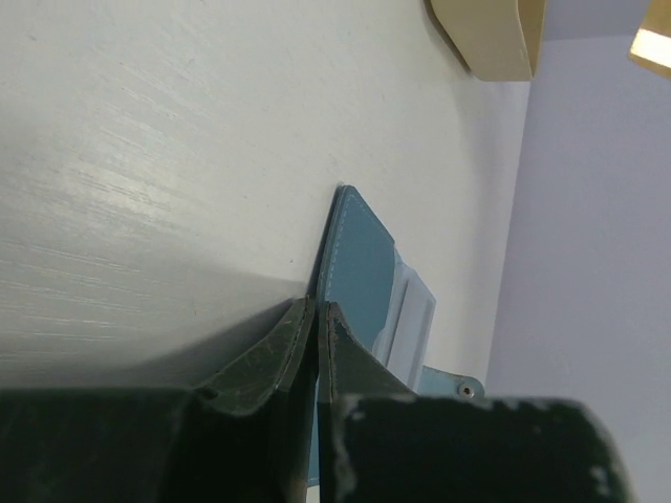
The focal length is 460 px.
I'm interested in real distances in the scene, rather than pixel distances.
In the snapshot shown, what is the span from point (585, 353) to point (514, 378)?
115mm

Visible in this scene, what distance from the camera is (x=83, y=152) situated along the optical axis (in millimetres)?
78

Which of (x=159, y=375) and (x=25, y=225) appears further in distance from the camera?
(x=159, y=375)

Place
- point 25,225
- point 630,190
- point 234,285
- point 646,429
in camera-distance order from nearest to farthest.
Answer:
point 25,225, point 234,285, point 646,429, point 630,190

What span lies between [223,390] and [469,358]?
1.658 feet

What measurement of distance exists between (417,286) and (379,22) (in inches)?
5.91

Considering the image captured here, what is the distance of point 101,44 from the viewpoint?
0.079 metres

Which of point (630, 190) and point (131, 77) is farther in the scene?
point (630, 190)

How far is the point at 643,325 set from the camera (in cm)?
67.6

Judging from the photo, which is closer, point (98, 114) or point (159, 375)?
point (98, 114)

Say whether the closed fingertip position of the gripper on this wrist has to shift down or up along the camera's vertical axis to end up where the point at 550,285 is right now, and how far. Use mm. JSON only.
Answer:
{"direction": "down", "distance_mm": 38}

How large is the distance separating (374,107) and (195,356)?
0.419ft

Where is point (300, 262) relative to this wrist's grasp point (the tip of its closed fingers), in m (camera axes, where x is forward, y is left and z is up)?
(0.001, 0.007, 0.015)

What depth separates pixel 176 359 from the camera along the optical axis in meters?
0.104

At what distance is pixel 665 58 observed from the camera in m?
0.256

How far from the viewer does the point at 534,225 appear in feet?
2.514

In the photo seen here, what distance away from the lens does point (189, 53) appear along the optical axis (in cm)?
9.7

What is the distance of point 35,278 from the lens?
2.89 inches

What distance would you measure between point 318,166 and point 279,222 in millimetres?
29

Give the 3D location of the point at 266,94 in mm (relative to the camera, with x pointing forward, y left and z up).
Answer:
(123, 19, 42)

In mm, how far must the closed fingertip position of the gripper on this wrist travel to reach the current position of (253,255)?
34

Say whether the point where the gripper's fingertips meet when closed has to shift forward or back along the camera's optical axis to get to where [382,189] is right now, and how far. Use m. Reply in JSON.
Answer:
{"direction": "forward", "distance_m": 0.059}

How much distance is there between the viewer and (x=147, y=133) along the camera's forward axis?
9.0 centimetres

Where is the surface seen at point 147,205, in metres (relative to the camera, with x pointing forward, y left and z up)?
(0.092, 0.038, 0.009)

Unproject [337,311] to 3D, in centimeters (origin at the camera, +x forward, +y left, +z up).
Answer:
(12.9, 0.0, -1.7)

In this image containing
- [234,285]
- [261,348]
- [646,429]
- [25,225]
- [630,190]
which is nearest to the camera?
[25,225]

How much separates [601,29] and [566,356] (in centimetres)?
54.0
